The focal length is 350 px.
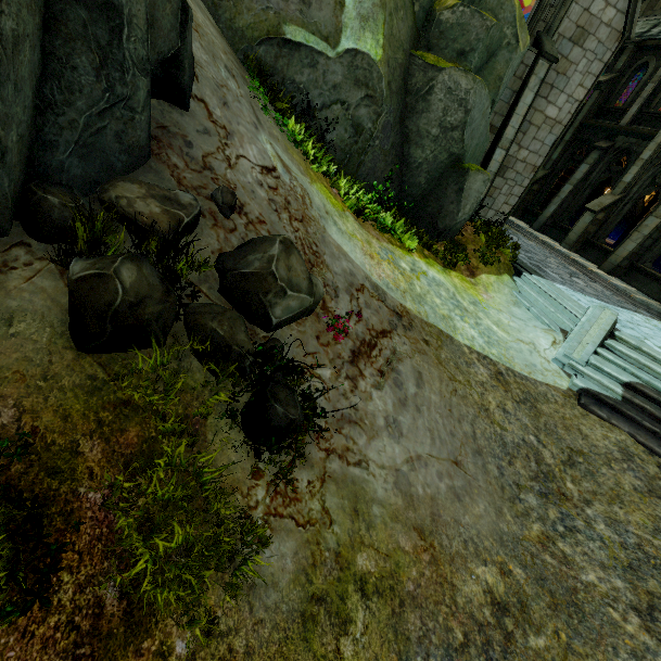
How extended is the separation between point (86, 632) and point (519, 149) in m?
18.2

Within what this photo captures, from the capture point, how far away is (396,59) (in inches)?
329

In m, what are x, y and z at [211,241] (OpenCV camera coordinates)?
(-1.39, -1.03, 4.02)

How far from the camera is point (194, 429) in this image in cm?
301

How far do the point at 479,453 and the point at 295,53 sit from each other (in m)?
8.64

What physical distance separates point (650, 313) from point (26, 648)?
1773 cm

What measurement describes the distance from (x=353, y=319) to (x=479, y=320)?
14.7 feet

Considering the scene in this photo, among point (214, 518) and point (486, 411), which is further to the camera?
point (486, 411)

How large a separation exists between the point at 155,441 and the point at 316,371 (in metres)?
1.95

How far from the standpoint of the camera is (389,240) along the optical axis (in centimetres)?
827

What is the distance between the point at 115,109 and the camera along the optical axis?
326 centimetres

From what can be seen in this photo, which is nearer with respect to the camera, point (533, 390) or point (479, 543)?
point (479, 543)

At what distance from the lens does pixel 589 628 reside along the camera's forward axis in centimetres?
383

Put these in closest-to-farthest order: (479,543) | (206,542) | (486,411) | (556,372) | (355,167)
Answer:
1. (206,542)
2. (479,543)
3. (486,411)
4. (556,372)
5. (355,167)

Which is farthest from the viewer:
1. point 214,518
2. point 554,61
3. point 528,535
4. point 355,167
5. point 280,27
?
point 554,61

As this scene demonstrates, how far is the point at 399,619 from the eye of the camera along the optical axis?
320 cm

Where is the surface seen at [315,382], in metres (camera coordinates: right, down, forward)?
(-0.18, 0.62, 4.14)

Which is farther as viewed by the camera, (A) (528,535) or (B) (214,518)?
(A) (528,535)

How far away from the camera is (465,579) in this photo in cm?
374

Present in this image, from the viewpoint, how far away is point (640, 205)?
27633 mm

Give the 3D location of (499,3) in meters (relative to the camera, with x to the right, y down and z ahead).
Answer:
(4.57, -8.83, 9.53)

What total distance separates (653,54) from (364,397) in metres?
23.3

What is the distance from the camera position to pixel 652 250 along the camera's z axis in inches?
579
